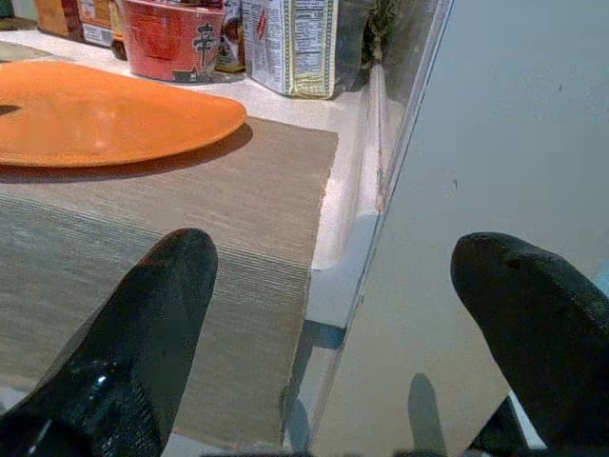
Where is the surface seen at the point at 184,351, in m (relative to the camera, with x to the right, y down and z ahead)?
(-0.025, 0.026, 0.080)

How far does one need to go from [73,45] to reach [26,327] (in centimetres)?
50.6

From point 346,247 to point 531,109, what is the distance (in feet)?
0.30

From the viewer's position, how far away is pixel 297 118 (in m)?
0.42

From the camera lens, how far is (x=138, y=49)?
45.6cm

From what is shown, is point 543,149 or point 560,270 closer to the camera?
point 560,270

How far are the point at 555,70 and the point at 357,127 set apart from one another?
0.27m

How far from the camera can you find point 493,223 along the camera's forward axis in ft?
0.53

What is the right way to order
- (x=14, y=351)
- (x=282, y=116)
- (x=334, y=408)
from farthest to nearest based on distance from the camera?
(x=282, y=116)
(x=14, y=351)
(x=334, y=408)

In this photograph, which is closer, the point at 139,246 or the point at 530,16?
the point at 530,16

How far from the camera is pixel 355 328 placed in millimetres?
205

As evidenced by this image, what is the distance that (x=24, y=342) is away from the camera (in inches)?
10.71

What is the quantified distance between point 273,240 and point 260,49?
0.40 m

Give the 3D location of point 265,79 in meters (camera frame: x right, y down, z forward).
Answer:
(-0.056, -0.195, 0.519)

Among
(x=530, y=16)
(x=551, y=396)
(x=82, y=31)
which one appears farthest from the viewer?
(x=82, y=31)

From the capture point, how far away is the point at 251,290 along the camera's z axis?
0.653 ft

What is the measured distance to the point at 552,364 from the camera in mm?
70

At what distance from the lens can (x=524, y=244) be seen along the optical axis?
86 millimetres

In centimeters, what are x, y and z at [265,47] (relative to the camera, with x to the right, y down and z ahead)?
(-5.3, -22.7, 49.4)

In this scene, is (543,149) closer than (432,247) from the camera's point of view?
Yes

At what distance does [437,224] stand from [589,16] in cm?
8.6

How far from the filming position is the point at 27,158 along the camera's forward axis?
210 mm

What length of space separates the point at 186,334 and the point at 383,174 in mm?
133
